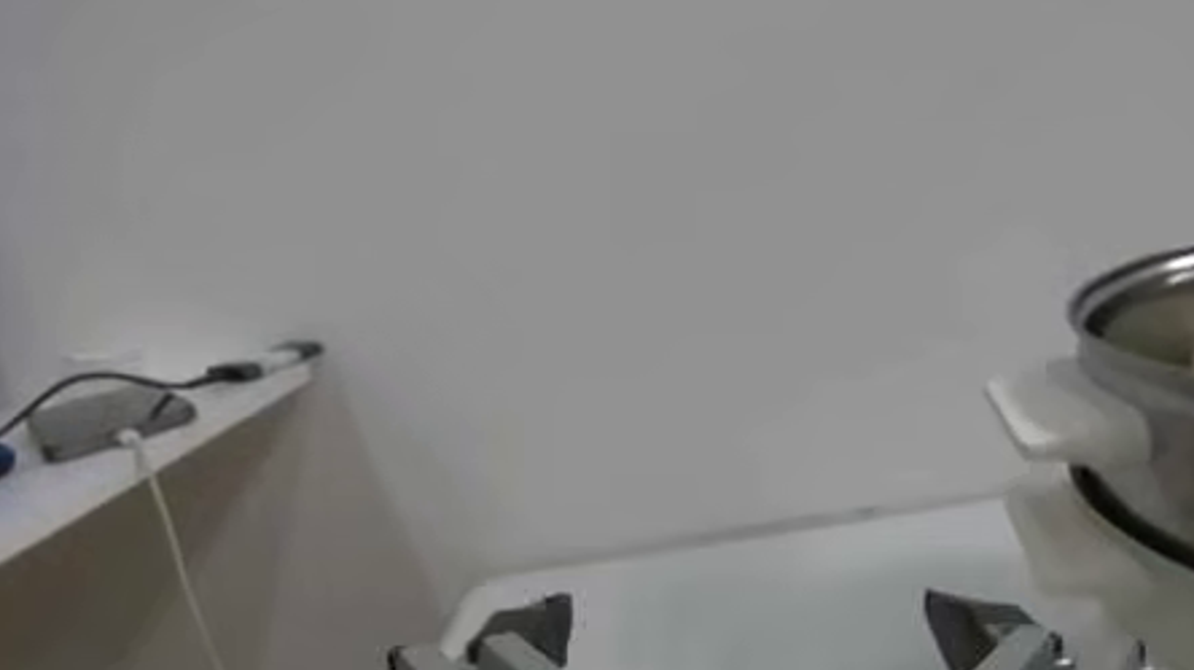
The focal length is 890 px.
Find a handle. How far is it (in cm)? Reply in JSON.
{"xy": [1068, 421], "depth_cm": 33.4}
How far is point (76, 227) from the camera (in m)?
0.696
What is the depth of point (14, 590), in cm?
78.5
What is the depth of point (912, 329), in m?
0.689
